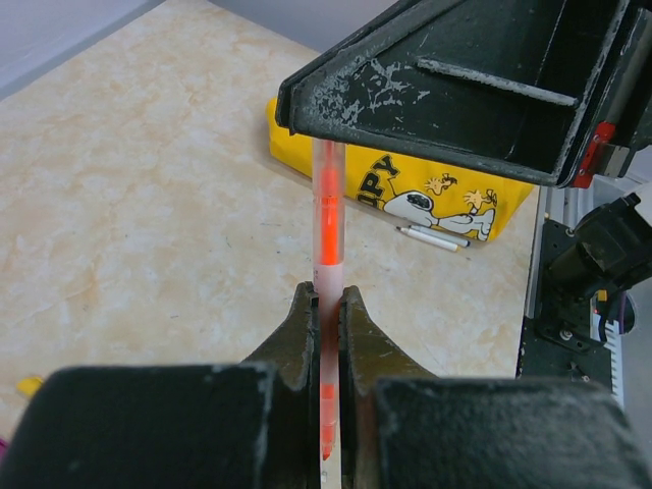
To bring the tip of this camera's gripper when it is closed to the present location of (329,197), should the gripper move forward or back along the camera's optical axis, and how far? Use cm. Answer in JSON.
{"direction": "back", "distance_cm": 3.4}

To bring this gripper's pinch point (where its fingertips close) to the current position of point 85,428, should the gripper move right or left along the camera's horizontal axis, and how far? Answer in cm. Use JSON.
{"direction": "left", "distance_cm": 2.1}

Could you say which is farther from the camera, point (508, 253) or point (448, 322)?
point (508, 253)

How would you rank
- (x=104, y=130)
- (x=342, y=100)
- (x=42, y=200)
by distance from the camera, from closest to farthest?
(x=342, y=100), (x=42, y=200), (x=104, y=130)

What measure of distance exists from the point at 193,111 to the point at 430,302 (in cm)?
40.9

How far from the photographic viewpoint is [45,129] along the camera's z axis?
481 millimetres

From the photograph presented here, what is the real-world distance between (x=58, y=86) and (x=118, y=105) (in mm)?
81

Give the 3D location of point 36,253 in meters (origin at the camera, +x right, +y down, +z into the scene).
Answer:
(-0.299, 0.008, 0.399)

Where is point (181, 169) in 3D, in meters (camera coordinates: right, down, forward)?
(-0.187, -0.094, 0.495)

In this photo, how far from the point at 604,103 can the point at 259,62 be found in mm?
624

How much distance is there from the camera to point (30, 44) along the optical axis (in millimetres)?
534

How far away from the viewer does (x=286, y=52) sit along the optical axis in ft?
2.213

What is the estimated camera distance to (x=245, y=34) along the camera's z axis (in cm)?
67.6

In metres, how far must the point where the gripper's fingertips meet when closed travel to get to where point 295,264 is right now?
0.314

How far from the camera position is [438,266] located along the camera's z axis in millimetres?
504

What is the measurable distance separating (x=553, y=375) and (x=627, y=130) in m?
0.423

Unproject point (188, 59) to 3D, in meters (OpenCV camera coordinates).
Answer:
(-0.220, -0.287, 0.610)

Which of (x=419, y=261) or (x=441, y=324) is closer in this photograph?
(x=441, y=324)

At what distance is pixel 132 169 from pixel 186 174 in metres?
0.063

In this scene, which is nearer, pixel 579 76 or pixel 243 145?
pixel 579 76

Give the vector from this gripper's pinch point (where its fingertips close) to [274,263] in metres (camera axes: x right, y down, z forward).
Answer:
(-0.065, 0.002, 0.305)

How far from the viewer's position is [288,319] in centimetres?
10.7

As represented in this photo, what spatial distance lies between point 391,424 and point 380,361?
49 millimetres

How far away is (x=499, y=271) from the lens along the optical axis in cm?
52.1

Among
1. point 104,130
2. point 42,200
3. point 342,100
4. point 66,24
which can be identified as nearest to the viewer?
point 342,100

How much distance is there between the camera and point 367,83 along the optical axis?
0.326 ft

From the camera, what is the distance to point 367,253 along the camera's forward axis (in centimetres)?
49.1
